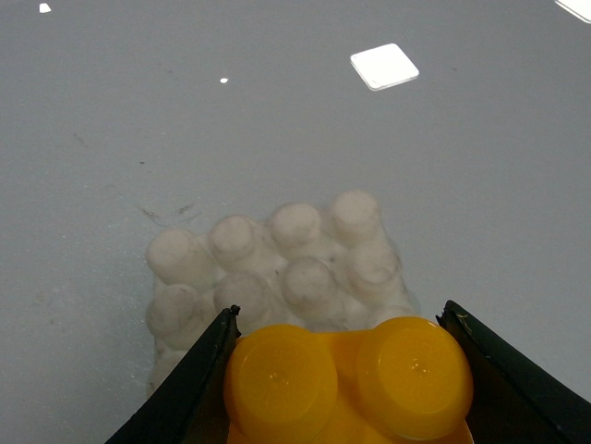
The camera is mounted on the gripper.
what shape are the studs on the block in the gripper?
round, cylindrical
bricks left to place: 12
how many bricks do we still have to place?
There are 12 bricks left to place.
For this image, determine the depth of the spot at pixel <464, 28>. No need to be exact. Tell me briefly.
Estimated at 299 millimetres.
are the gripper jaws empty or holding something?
They're holding a block between them.
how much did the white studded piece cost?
can't tell from a photo
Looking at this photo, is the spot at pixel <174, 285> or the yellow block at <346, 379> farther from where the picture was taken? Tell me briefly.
My answer is the spot at pixel <174, 285>.
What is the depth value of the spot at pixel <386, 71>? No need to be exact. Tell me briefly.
The depth is 277 millimetres.
